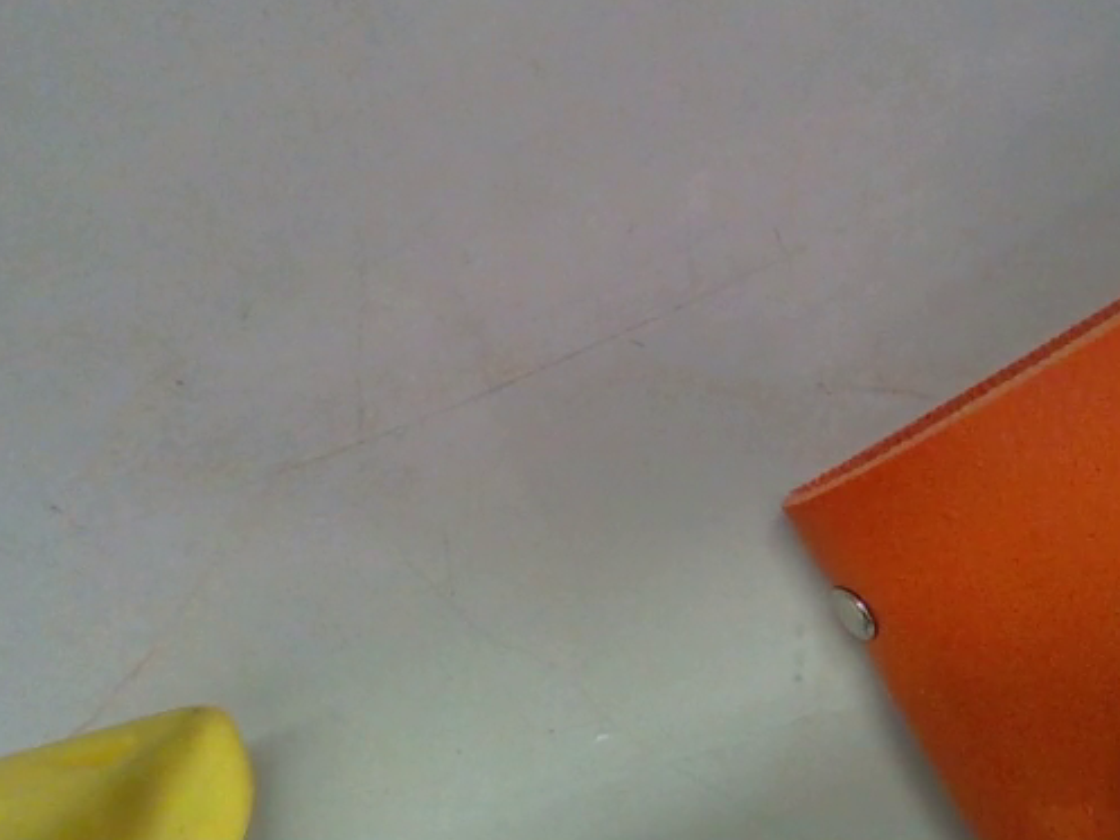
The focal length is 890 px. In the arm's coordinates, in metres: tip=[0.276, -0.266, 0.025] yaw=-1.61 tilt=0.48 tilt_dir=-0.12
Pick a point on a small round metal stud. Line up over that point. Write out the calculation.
Small round metal stud: pixel (848, 604)
Going straight down, the gripper lands at: (683, 724)
Error right in the image: about 0.017 m
Error up in the image: about 0.014 m
Image right, in the arm's axes = (cos(yaw), sin(yaw)) = (cos(-1.61), sin(-1.61)) = (-0.039, -0.999)
Image up, in the arm's axes = (-sin(yaw), cos(yaw)) = (0.999, -0.039)
Move = error right * image right + error up * image up = 0.017 * (-0.039, -0.999) + 0.014 * (0.999, -0.039) = (0.013, -0.018) m
New position = tip + move = (0.276, -0.266) + (0.013, -0.018) = (0.289, -0.284) m
Distance to move = sqrt(0.013^2 + (-0.018)^2) = 0.022 m
Lined up already (within 0.02 m)? 0.022 >= 0.02, so no
